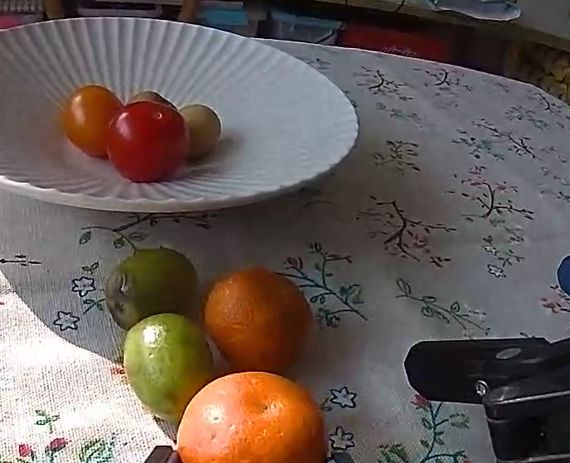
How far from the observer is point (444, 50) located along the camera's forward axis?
1408 millimetres

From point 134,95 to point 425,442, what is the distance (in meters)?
0.235

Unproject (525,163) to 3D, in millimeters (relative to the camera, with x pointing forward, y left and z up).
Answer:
(408, -167, 51)

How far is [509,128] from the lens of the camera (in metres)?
0.464

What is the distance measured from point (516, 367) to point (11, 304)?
0.539 feet

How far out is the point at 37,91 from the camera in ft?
0.973

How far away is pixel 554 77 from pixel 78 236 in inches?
61.67

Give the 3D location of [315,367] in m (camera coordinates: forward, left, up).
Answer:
(0.207, -0.011, -0.046)

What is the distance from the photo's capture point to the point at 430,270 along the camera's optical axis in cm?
27.0

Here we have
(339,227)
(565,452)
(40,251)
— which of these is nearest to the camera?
(565,452)

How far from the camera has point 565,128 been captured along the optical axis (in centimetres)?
51.1

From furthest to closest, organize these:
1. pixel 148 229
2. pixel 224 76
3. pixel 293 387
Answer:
pixel 224 76, pixel 148 229, pixel 293 387

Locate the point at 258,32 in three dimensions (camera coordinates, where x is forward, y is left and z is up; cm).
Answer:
(129.2, 5.3, 43.1)

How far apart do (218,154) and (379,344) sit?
0.408 ft

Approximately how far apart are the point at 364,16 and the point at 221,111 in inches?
43.22

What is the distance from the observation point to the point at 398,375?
20.9 cm

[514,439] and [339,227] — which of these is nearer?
[514,439]

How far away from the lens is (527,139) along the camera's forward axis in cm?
45.1

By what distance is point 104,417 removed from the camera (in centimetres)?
17.2

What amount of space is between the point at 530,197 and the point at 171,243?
0.233 m

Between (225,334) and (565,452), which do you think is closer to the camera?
(565,452)

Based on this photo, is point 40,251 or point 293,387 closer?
point 293,387

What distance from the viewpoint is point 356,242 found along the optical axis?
269 mm
